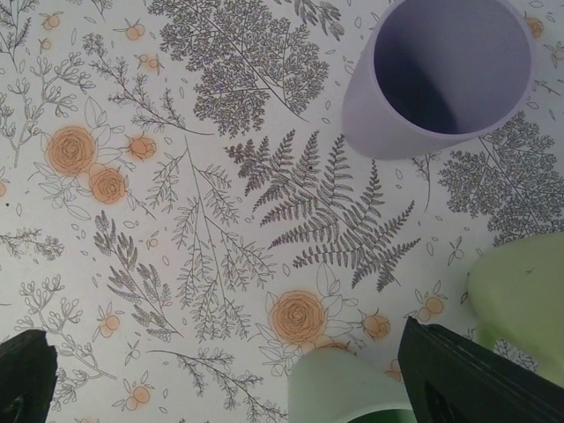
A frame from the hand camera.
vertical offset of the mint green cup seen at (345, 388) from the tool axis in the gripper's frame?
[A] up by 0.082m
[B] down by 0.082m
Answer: [B] down by 0.082m
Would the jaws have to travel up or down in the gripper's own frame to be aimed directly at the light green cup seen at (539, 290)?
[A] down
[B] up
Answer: [A] down
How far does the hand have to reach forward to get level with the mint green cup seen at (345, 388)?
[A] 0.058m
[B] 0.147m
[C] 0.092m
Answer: [A] 0.058m
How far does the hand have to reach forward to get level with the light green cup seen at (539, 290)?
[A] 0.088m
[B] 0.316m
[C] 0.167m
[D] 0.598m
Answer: [A] 0.088m
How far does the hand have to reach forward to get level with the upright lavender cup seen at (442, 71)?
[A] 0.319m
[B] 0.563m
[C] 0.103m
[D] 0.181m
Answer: [D] 0.181m
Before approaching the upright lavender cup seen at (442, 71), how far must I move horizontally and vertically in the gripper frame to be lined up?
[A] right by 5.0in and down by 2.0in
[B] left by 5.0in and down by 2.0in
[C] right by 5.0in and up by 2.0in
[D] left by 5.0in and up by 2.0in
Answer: [C] right by 5.0in and up by 2.0in
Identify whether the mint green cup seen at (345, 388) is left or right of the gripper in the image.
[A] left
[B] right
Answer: [B] right
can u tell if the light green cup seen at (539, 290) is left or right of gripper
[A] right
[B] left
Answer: [A] right
